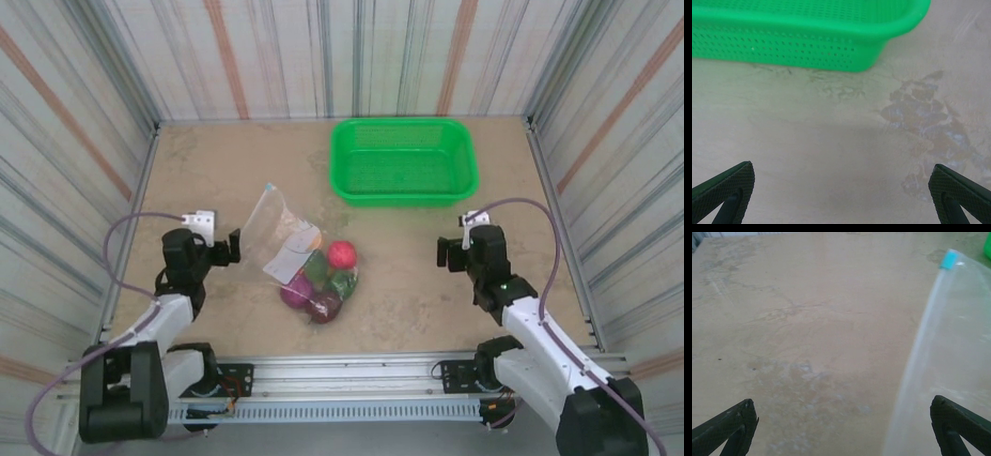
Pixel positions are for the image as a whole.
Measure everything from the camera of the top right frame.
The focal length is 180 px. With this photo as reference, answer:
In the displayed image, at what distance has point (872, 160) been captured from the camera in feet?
0.642

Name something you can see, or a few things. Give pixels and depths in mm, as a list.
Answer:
- green basket (808,42): 185 mm

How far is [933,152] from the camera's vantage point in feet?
0.663

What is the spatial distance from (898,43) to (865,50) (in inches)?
4.45

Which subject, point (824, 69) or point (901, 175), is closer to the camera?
point (901, 175)

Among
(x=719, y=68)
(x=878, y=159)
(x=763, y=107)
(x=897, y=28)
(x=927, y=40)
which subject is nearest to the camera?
(x=897, y=28)

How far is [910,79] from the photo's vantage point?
0.247 m

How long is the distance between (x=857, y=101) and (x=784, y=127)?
92 mm

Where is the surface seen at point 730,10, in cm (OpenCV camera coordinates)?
(-9.2, -8.3, 15.1)

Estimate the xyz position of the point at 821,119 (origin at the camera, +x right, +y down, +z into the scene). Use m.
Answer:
(-0.022, 0.010, 0.215)

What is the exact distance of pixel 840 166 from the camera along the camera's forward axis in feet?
0.629

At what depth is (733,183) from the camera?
0.080m

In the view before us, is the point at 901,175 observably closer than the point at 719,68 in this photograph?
Yes

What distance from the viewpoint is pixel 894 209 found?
175 millimetres

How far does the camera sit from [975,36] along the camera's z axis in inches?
11.58

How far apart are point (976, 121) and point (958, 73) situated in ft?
0.240

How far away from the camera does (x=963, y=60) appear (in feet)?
0.881

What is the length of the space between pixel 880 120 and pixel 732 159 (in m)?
0.167
